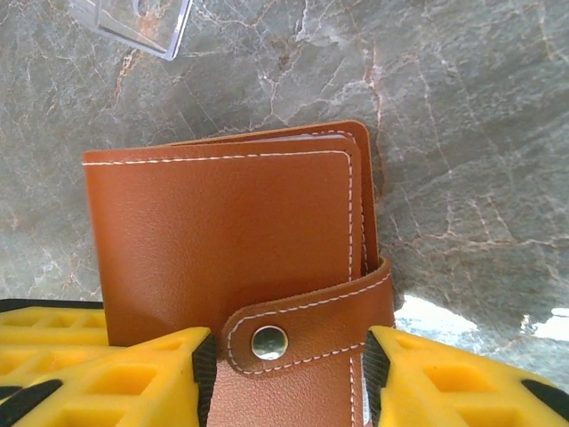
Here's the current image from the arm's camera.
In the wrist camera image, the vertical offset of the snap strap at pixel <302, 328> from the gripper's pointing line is 0.005 metres up.
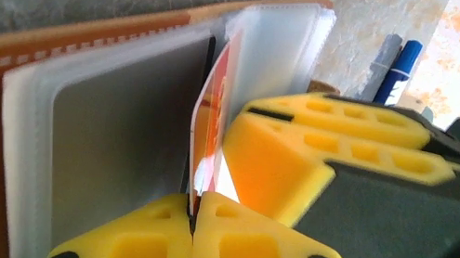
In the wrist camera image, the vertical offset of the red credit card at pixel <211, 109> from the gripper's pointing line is 0.021 metres up.
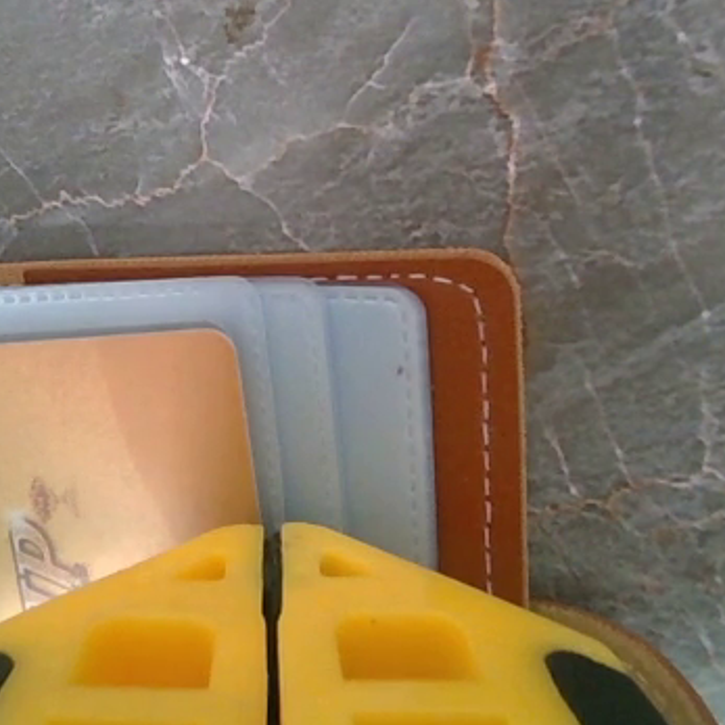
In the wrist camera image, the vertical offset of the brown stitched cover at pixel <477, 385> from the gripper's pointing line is 0.022 metres up.
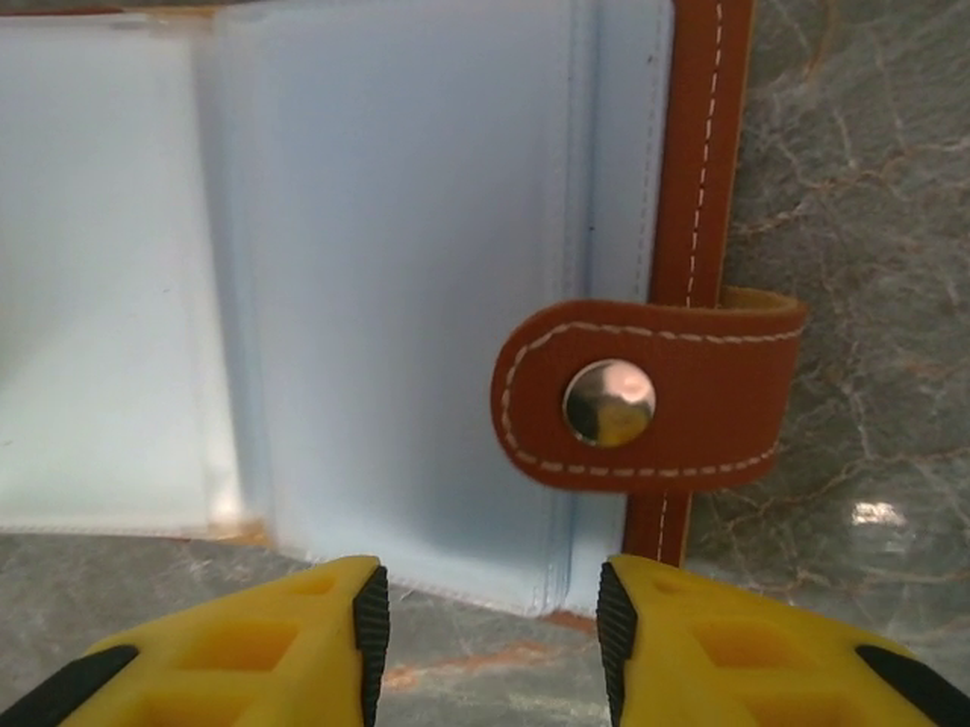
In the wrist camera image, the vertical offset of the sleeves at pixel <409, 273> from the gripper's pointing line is 0.044 metres up.
